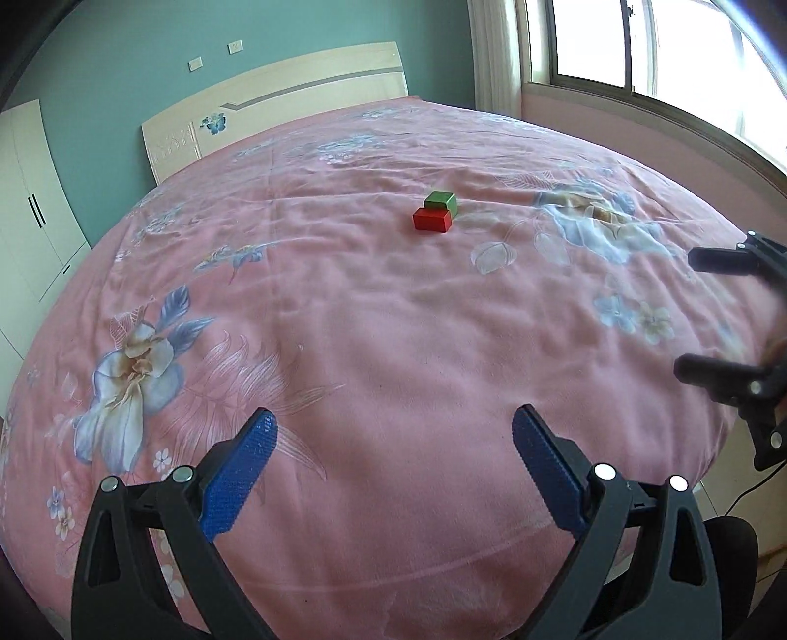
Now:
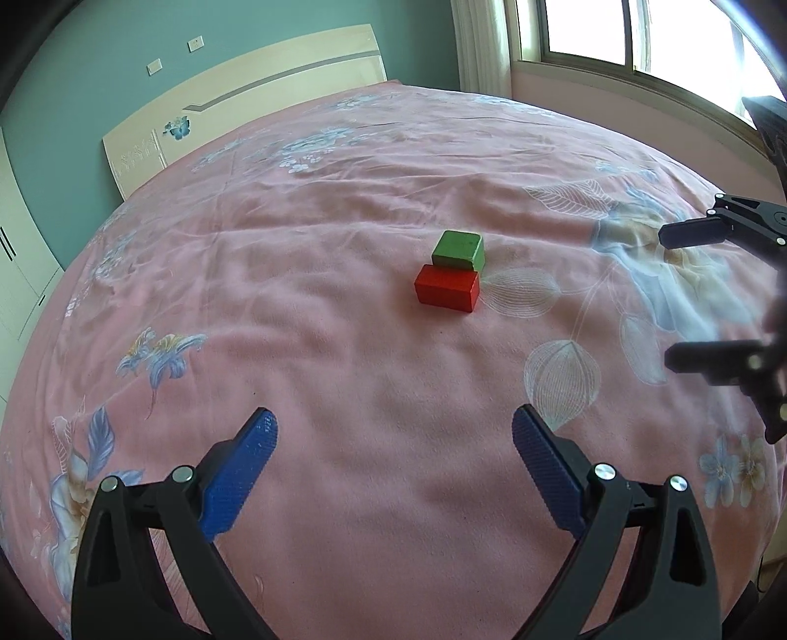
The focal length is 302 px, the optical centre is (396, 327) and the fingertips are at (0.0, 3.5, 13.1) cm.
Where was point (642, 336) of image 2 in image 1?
[552, 242]
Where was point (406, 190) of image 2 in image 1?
[413, 175]
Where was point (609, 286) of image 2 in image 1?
[534, 220]
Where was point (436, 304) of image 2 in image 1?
[425, 229]
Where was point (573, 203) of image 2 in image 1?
[527, 183]
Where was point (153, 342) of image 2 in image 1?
[230, 252]
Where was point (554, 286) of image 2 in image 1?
[495, 219]
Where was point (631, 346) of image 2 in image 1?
[543, 246]
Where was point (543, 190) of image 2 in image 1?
[506, 176]
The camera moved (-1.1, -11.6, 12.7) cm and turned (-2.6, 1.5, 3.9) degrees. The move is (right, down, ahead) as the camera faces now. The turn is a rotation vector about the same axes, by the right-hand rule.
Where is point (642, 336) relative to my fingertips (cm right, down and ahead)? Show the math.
Same point in image 1: (552, 242)
Lens distortion: too large to triangulate
Estimated depth ≈ 14.7 cm
Right of the camera ≈ 15.9 cm
Down from the camera ≈ 0.6 cm
From the fingertips = (right, down, depth) - fingertips = (15.9, 0.6, 14.7) - (0.0, 3.5, 13.1) = (15.9, -2.9, 1.6) cm
Would the fingertips close on that exact spot? no
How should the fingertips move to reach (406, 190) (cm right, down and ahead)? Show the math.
Same point in image 1: (413, 175)
Lens distortion: too large to triangulate
Estimated depth ≈ 30.8 cm
Right of the camera ≈ 1.0 cm
Down from the camera ≈ -15.1 cm
From the fingertips = (right, down, depth) - fingertips = (1.0, -15.1, 30.8) - (0.0, 3.5, 13.1) = (1.0, -18.6, 17.7) cm
Would the fingertips close on that exact spot? no
